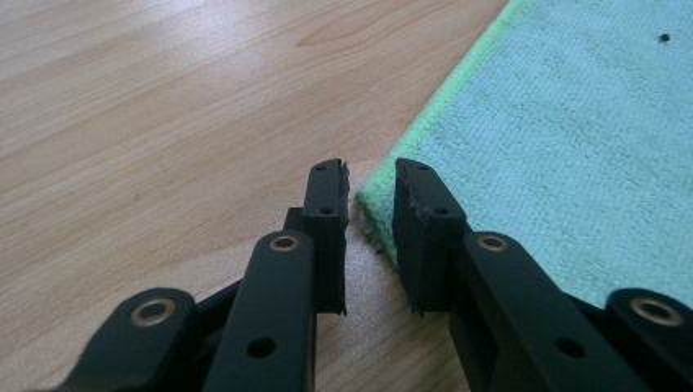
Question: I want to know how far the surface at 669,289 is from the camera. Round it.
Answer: About 4 inches from the camera.

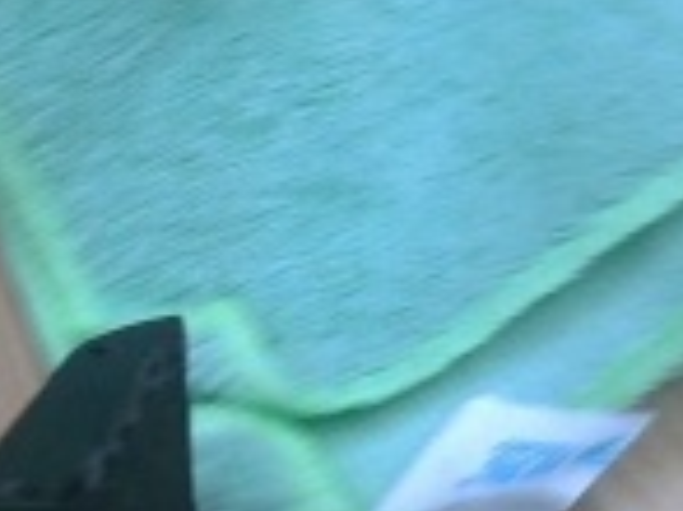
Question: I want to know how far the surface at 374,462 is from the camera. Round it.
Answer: About 5 inches from the camera.

